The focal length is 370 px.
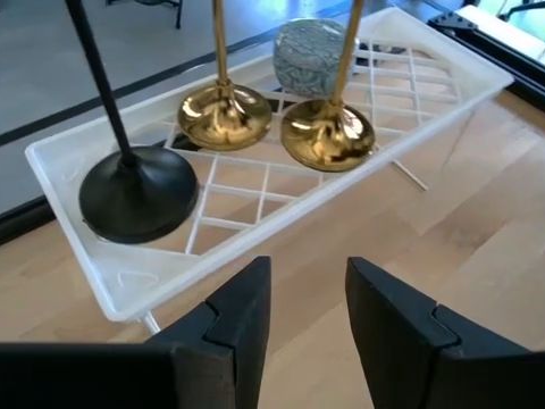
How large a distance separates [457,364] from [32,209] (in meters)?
0.407

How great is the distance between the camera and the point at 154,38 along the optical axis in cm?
203.4

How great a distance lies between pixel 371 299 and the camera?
0.082m

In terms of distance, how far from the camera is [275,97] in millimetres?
285

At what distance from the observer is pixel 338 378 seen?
305mm

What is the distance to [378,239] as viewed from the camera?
388mm

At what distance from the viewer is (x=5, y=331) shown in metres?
0.312

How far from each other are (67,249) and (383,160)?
308mm

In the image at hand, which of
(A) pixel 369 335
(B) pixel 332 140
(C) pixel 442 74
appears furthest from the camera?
(C) pixel 442 74

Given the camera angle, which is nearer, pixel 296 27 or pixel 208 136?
pixel 208 136

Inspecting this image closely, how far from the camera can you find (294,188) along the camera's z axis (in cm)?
42.5

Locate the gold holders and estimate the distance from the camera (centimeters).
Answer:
[327, 130], 24.4 centimeters

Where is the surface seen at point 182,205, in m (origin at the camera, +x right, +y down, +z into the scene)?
(-0.052, 0.000, 0.213)

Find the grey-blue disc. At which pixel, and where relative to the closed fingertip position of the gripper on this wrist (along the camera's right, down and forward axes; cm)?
(309, 56), offset (1.5, -12.3, 14.5)

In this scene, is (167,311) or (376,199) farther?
(376,199)

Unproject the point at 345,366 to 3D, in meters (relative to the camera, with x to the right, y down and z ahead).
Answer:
(0.063, 0.138, 0.311)

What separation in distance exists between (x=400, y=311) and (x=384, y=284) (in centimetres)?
1.3

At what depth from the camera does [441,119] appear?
273 millimetres

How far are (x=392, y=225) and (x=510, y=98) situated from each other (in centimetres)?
32.7
